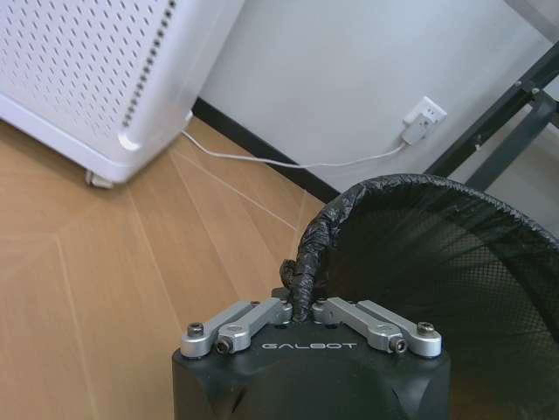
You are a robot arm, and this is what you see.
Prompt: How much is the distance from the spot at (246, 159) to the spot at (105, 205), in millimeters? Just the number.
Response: 491

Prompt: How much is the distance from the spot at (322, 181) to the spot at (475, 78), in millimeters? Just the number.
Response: 491

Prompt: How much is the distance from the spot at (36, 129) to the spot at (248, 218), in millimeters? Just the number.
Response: 455

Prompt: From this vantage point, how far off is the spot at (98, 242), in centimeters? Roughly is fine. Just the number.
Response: 57

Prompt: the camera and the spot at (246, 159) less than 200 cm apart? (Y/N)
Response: Y

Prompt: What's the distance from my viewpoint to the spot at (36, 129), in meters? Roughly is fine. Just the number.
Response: 0.56

